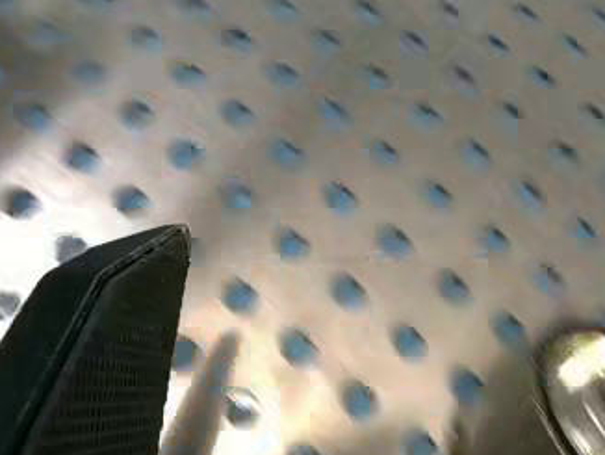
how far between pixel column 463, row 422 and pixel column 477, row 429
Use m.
0.003 metres
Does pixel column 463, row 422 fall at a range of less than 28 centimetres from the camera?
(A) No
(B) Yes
B
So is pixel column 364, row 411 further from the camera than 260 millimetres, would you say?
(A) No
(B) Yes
A
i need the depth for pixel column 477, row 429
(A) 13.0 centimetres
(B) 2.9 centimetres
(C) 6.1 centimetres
A
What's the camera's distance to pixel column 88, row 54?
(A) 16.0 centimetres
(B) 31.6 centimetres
A
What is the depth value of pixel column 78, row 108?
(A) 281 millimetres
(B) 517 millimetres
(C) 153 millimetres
C
